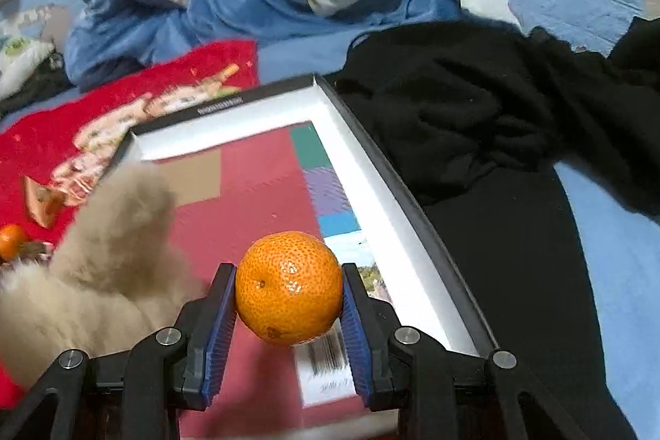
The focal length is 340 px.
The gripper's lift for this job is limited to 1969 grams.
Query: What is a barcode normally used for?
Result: It is scanned to identify a product, such as at a checkout.
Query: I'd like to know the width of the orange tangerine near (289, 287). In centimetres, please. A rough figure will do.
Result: 3
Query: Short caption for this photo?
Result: Citrus fruit held above a box
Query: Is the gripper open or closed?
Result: Closed around a fruit
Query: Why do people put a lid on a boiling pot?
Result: A lid keeps heat in so the water boils faster.
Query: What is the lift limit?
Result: The lift limit is 1969 grams.
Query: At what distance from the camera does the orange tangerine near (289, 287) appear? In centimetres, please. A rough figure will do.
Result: 10
